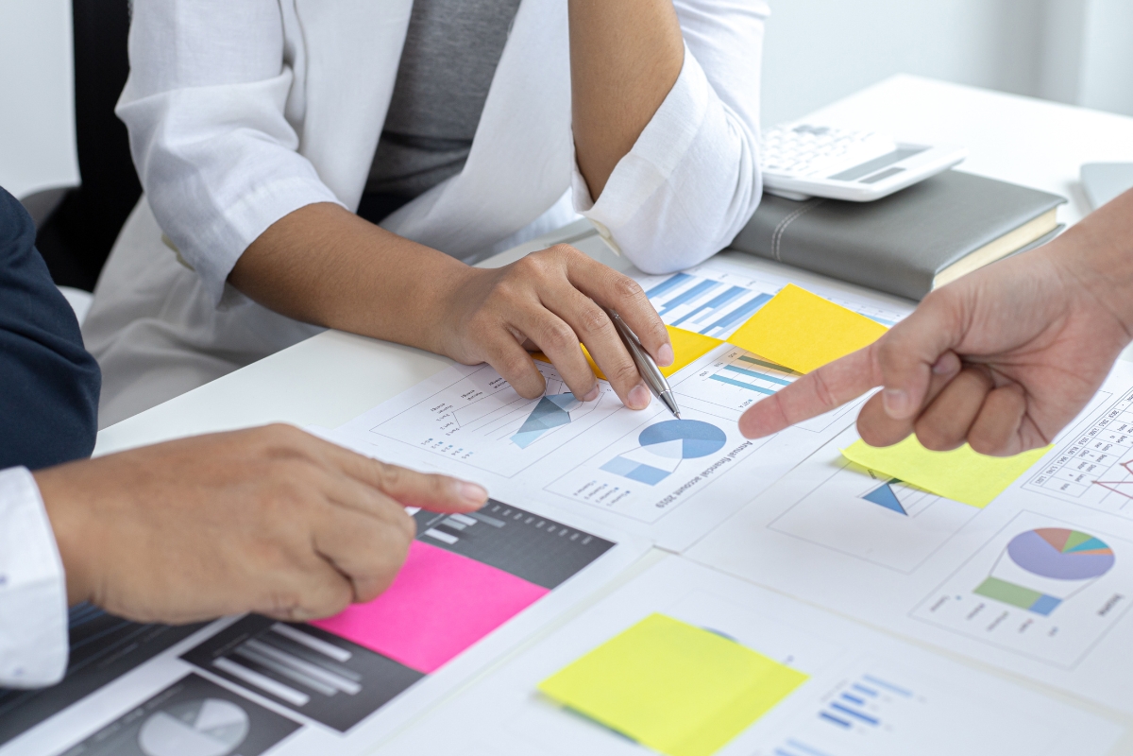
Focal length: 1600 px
What's the camera's distance to the pink sticky note seen at [434, 609]? In centimeters, please.

63.0

How far is the leather notebook from where the picture was taken? In centimeters, please.

88.3

I'd like the real length of the yellow sticky note seen at [946, 470], please. In centimeters, please.

7.9

